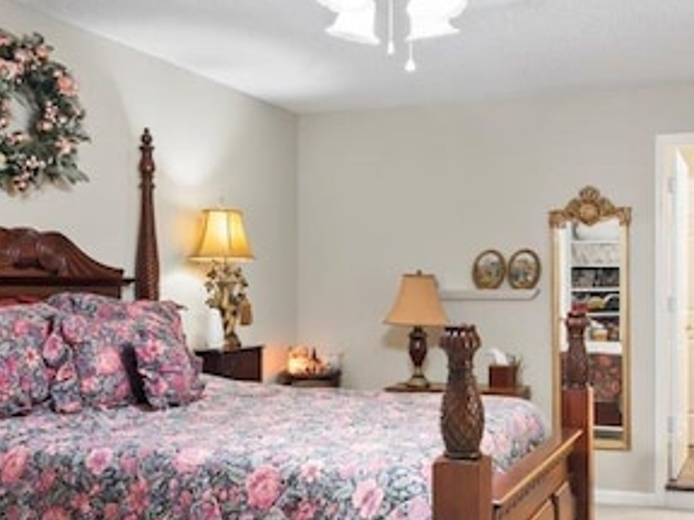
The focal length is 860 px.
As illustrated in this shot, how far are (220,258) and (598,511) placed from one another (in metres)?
2.57

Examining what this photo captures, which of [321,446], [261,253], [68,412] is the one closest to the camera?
[321,446]

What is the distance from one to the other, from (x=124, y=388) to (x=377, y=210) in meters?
2.76

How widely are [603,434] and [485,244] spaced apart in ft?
4.56

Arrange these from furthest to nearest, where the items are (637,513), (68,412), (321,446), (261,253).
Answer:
(261,253)
(637,513)
(68,412)
(321,446)

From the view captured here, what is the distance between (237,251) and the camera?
4766mm

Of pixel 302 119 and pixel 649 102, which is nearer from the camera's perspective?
pixel 649 102

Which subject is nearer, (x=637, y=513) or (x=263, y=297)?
(x=637, y=513)

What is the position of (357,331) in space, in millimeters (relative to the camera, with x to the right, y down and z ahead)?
(85, 475, 5779)

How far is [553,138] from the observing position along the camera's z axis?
522 cm

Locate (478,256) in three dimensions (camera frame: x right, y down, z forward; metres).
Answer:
(0.84, -0.02, 5.43)

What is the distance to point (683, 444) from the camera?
5322mm

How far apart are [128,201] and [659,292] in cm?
296

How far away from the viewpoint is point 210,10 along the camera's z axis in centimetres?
387

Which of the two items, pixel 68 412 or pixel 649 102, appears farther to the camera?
pixel 649 102

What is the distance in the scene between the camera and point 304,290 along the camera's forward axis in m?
5.95

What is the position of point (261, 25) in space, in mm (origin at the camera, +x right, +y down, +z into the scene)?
(-370, -1058, 4040)

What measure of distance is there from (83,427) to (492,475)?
1.33m

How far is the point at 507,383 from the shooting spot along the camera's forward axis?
5.06m

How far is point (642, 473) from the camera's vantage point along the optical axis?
16.2ft

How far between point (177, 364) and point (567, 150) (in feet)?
9.39

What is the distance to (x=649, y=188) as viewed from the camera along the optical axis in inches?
194

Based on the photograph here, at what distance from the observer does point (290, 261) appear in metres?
5.90
